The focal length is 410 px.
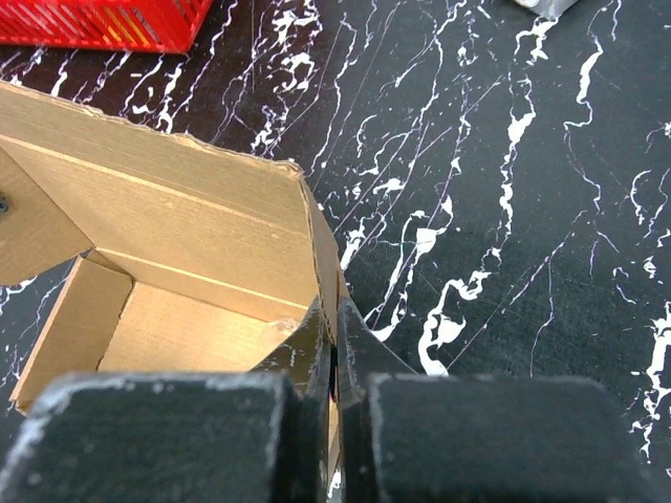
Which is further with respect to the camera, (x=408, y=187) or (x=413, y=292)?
(x=408, y=187)

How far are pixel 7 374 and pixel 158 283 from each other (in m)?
0.138

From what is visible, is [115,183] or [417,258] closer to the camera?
[115,183]

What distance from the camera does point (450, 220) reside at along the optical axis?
0.911 ft

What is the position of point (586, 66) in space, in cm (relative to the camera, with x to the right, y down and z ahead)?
(18.3, -14.1, 30.1)

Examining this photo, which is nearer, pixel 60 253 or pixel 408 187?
pixel 60 253

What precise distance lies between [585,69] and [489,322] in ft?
0.676

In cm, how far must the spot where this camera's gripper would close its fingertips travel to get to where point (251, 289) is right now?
9.2

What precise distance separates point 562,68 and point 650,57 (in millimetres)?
59

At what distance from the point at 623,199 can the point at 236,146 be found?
281 millimetres

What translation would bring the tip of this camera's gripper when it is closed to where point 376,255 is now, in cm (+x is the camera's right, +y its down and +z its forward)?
(2.7, -2.0, 13.0)

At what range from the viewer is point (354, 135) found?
0.317 meters

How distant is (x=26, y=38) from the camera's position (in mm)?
408

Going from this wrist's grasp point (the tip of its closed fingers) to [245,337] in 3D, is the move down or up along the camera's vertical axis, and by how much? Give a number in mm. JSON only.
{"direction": "down", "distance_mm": 35}

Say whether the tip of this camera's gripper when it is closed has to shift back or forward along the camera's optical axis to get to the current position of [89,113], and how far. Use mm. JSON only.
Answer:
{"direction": "back", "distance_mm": 24}

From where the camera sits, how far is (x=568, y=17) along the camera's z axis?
319 millimetres

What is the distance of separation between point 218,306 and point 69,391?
0.258 meters

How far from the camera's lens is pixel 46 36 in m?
0.396

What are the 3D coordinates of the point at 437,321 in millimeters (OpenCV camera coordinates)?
(61, 41, 256)

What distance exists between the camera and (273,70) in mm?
356

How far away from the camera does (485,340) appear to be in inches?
9.73

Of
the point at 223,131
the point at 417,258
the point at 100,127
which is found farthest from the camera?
the point at 223,131

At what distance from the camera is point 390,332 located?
0.259 meters

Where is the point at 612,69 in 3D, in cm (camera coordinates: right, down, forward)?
(19.9, -13.6, 29.6)

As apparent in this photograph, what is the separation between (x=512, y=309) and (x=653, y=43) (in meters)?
0.230

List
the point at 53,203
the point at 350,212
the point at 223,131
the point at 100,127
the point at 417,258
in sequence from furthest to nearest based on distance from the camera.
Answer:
the point at 223,131 → the point at 350,212 → the point at 417,258 → the point at 53,203 → the point at 100,127

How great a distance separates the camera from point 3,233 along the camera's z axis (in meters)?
0.198
